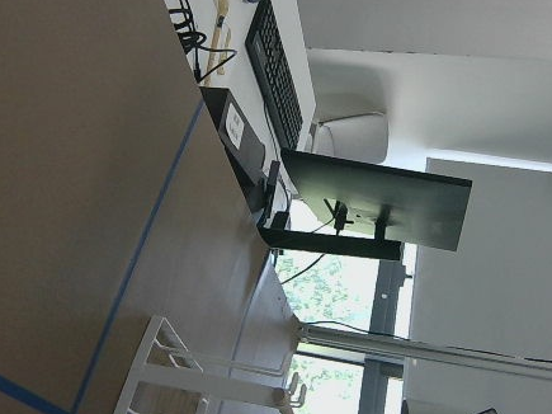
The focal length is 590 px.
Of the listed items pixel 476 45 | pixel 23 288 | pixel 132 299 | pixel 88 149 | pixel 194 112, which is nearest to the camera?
pixel 23 288

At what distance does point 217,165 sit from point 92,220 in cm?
29.5

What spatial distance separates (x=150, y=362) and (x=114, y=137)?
272mm

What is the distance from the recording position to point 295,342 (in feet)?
4.493

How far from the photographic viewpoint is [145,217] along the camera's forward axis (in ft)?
2.118

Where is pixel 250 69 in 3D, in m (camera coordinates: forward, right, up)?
(1.202, -0.052, 0.283)

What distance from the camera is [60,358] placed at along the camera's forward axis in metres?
0.530

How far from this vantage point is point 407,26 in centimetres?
230.3

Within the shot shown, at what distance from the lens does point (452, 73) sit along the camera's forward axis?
227.7cm

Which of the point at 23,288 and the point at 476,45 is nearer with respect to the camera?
the point at 23,288

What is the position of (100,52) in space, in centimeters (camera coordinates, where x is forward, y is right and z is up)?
(53.1, -15.9, 14.0)

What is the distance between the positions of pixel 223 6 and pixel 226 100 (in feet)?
0.644

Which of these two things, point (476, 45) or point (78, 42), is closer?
point (78, 42)

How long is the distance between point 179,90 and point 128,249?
7.73 inches

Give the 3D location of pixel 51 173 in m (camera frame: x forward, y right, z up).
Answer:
(0.488, -0.185, 0.028)

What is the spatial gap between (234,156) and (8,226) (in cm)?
56.4

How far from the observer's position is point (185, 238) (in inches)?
29.58

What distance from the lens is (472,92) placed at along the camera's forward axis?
2.336 m

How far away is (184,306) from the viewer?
0.771m

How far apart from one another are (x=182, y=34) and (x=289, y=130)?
0.705 m

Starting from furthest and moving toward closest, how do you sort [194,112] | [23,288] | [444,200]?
[444,200] → [194,112] → [23,288]

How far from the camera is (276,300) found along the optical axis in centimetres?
118.4

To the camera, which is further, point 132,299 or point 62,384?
point 132,299
